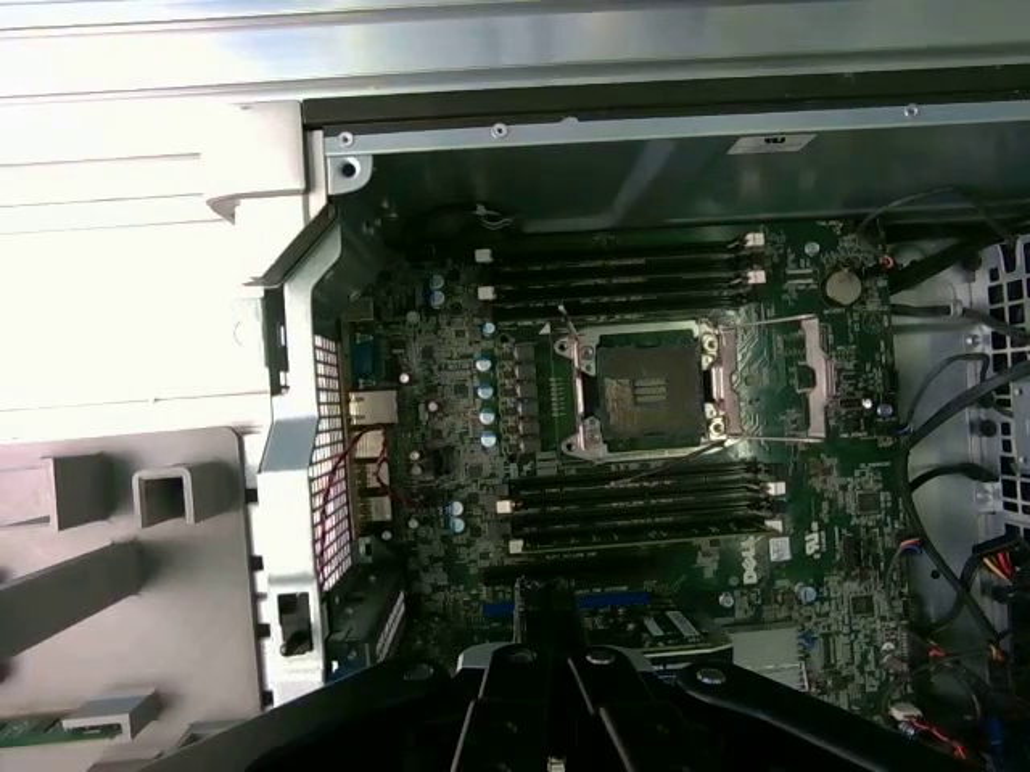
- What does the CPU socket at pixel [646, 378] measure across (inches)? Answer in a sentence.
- Edge to edge, the CPU socket at pixel [646, 378] spans 3.1 inches.
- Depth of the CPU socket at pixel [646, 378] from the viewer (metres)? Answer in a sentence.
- The camera is separated from the CPU socket at pixel [646, 378] by 0.355 metres.
